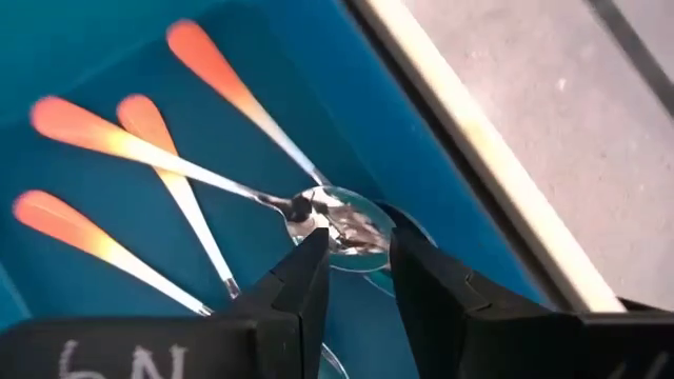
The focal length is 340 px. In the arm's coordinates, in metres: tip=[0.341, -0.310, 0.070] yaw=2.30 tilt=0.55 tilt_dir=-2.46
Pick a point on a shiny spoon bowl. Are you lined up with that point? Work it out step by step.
Shiny spoon bowl: at (342, 227)
Going straight down, the gripper lands at: (356, 245)
Gap right in the image ≈ -0.006 m
Gap up in the image ≈ 0.008 m
Image right, in the arm's axes = (cos(yaw), sin(yaw)) = (cos(2.30), sin(2.30)) = (-0.666, 0.746)
Image up, in the arm's axes = (-sin(yaw), cos(yaw)) = (-0.746, -0.666)
Move = gap right × image right + gap up × image up = -0.006 × (-0.666, 0.746) + 0.008 × (-0.746, -0.666) = (-0.002, -0.010) m
Goal = tip + move = (0.341, -0.310) + (-0.002, -0.010) = (0.339, -0.320) m
Distance to move = √((-0.002)² + (-0.010)²) = 0.010 m
Lined up (within 0.02 m)? 0.010 < 0.02, so yes
